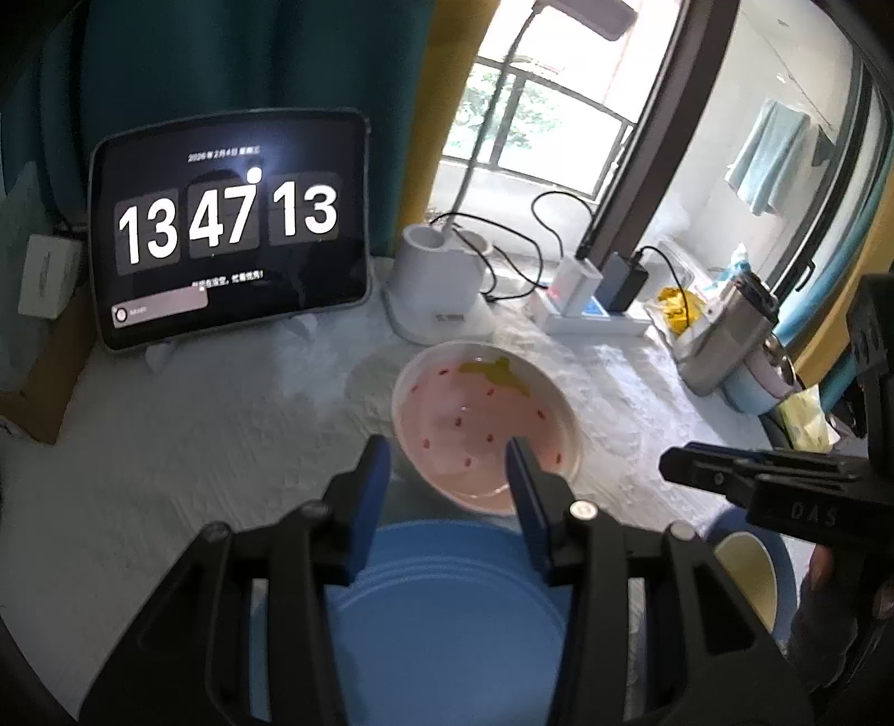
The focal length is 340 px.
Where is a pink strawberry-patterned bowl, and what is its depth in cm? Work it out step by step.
Pixel: (461, 399)
Edge pixels: (412, 464), (553, 383)
Size in pixels = √((553 − 412)² + (464 − 383)²) = 163 px
Physical size ≈ 10.9 cm
Depth = focal length × physical size / size in pixels = 340 × 10.9 / 163 = 22.7 cm
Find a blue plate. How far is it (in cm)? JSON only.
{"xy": [448, 629], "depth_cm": 14.6}
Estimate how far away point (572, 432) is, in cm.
20.7
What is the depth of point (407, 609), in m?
0.144
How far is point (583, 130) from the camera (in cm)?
161.5
